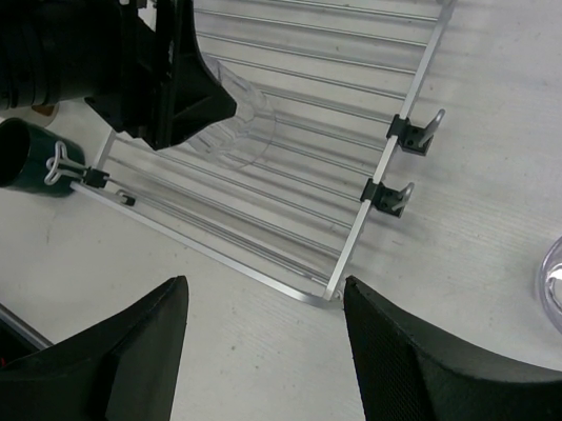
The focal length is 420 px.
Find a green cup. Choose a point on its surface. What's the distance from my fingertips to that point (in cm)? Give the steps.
Where the fingertips would meet: pixel (263, 271), depth ≈ 14.9 cm
Green cup: pixel (18, 156), depth ≈ 53.1 cm
Ahead = object depth - fingertip depth = 53.1 - 14.9 = 38.2 cm
Right of the fingertips ≈ -32.1 cm
Down from the fingertips ≈ -10.2 cm
Straight-line distance = sqrt(ahead^2 + right^2 + down^2) = sqrt(38.2^2 + (-32.1)^2 + (-10.2)^2) = 50.9 cm
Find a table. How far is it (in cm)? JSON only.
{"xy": [512, 120], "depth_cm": 34.8}
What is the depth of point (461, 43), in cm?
37.5
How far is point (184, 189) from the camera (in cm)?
48.0
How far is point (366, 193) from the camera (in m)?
0.317
